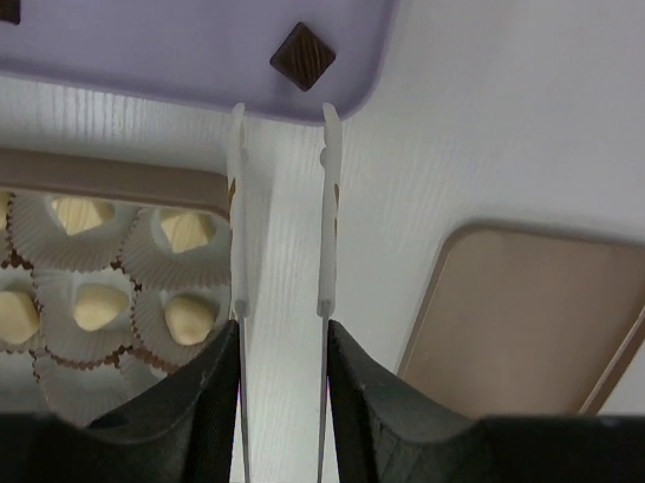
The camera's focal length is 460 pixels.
> How far away does the box sit from the point where this was shot?
25.3 centimetres.
> What's the minimum gripper opening that fits around the dark chocolate?
2.6 centimetres.
> The dark chocolate located at (303, 57) is how far from the box located at (65, 165)?
14.2 centimetres.
